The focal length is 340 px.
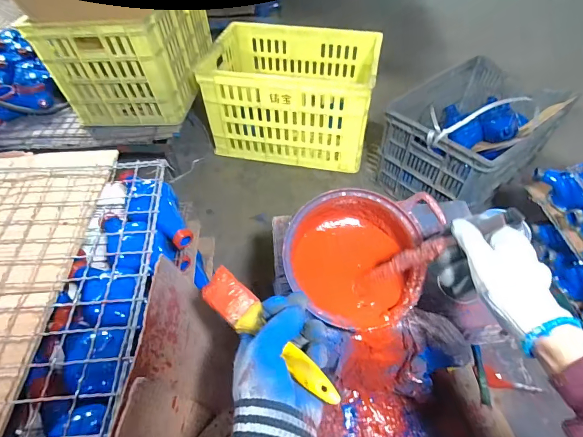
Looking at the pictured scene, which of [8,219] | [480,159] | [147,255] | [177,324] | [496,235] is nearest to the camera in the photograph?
[496,235]

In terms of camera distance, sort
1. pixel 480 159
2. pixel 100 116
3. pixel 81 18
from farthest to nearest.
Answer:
pixel 100 116 > pixel 81 18 > pixel 480 159

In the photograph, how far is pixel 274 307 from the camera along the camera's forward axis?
335 millimetres

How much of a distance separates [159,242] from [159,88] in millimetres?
642

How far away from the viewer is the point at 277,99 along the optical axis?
999 millimetres

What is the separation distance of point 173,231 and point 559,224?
74.6 cm

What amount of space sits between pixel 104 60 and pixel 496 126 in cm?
107.7

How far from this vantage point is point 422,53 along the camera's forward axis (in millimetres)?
2268

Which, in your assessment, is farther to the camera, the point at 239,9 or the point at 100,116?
the point at 239,9

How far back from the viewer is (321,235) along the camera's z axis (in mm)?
571

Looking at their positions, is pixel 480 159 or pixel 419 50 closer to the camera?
pixel 480 159

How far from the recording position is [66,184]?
0.564 meters

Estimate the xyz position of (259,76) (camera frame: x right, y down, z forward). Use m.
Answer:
(-0.090, -0.398, 0.966)

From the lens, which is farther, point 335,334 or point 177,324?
point 335,334

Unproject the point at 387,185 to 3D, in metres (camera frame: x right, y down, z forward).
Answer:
(0.294, -0.100, 1.059)

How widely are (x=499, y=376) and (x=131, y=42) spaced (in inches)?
45.31

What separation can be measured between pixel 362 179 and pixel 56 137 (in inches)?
38.44

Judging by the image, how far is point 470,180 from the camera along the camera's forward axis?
2.697ft

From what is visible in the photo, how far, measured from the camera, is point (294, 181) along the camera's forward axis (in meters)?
1.114

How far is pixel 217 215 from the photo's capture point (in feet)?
3.336

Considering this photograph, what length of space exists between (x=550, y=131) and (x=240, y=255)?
947mm

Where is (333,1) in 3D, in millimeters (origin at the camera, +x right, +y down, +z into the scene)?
(298, -1528, 2431)

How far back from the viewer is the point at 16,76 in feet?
4.068
